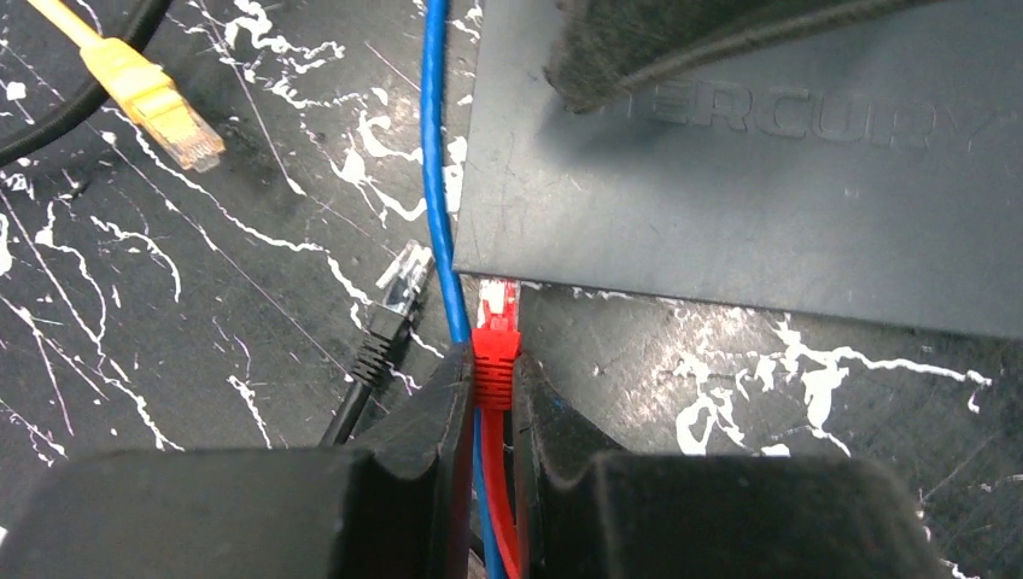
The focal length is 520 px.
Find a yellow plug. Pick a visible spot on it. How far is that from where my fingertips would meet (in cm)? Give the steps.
Where the fingertips would meet: at (493, 356), depth: about 14.9 cm
Yellow plug: at (136, 83), depth: about 13.3 cm
Ahead = object depth - fingertip depth = 13.3 - 14.9 = -1.6 cm
Right of the fingertips: about -9.2 cm
Down from the fingertips: about -7.2 cm
Straight-line distance = sqrt(ahead^2 + right^2 + down^2) = sqrt((-1.6)^2 + (-9.2)^2 + (-7.2)^2) = 11.8 cm
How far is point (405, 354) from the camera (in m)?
0.163
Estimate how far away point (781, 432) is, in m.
0.155
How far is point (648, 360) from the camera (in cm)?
15.8
